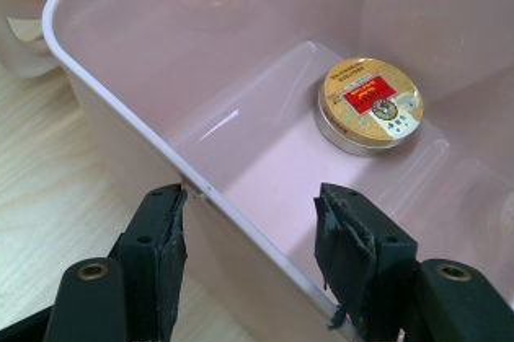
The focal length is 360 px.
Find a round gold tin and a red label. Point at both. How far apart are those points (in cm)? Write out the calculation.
Round gold tin: at (369, 113), depth ≈ 23.3 cm
Red label: at (374, 90), depth ≈ 24.0 cm
Gap across the image ≈ 1.8 cm
Depth gap = 24.0 - 23.3 = 0.7 cm
Total distance = √(gap across the image² + depth gap²) = √(1.8² + 0.7²) = 1.9 cm
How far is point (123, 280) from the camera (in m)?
0.067
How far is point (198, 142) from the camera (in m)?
0.239
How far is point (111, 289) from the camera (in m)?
0.064
